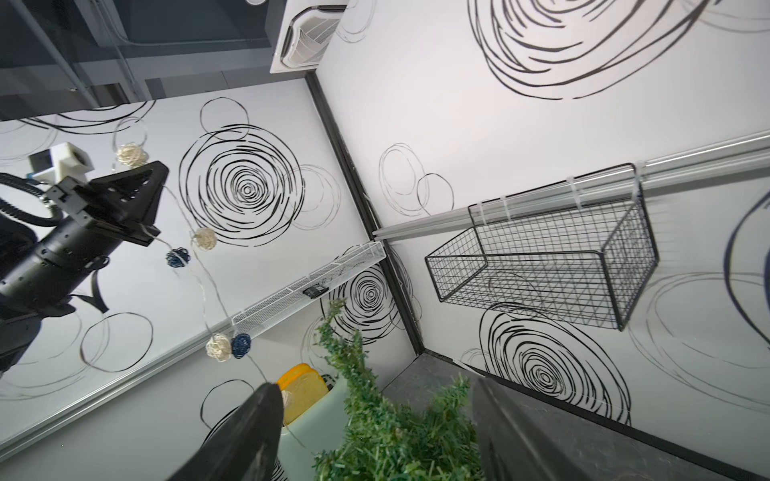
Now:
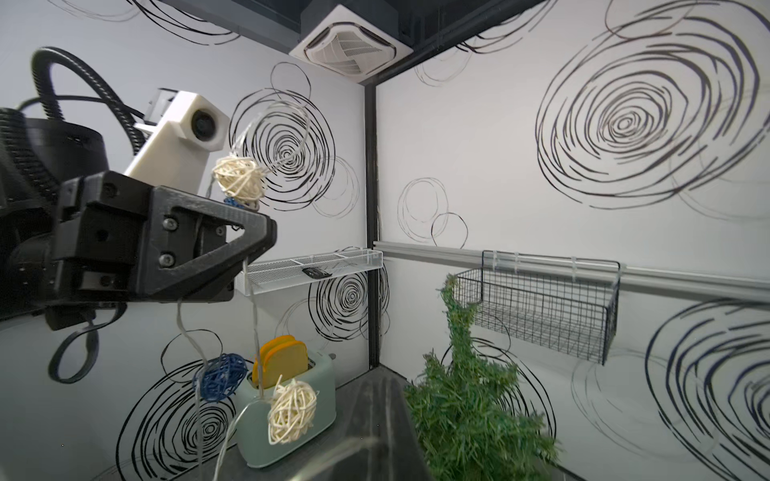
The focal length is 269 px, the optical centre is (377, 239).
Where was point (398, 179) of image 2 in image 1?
[370, 159]
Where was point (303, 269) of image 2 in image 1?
[303, 292]
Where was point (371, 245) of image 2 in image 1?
[372, 237]
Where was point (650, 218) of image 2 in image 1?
[665, 76]
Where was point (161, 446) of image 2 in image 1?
out of view
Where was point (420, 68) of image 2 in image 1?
[340, 28]
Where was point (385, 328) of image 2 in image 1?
[418, 312]
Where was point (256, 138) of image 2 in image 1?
[210, 189]
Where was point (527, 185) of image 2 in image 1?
[490, 106]
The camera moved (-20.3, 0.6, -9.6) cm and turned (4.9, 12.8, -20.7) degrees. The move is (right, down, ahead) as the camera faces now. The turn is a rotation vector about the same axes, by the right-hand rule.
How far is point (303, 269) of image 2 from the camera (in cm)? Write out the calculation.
Match in image 1: (303, 292)
Lens distortion: small
Corrected for the turn = (303, 292) rotated by (-4.9, -12.8, 20.7) degrees = (211, 278)
Disparity in x = 211 - 303 = -92 px
Pixels from centre = 211 - 377 = -166 px
Depth = (focal length * move right - pixels from centre * move ahead) / disparity = (269 * (-20.3) - (-166) * (-9.6)) / (-92) = (-5460.7 - 1593.6) / (-92) = -7054.3 / (-92) = 76.7 cm
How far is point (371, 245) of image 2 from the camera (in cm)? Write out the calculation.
Match in image 1: (372, 237)
Lens distortion: small
Corrected for the turn = (372, 237) rotated by (-4.9, -12.8, 20.7) degrees = (309, 247)
Disparity in x = 309 - 371 = -62 px
Pixels from centre = 309 - 377 = -68 px
Depth = (focal length * move right - pixels from centre * move ahead) / disparity = (269 * (-20.3) - (-68) * (-9.6)) / (-62) = (-5460.7 - 652.8) / (-62) = -6113.5 / (-62) = 98.6 cm
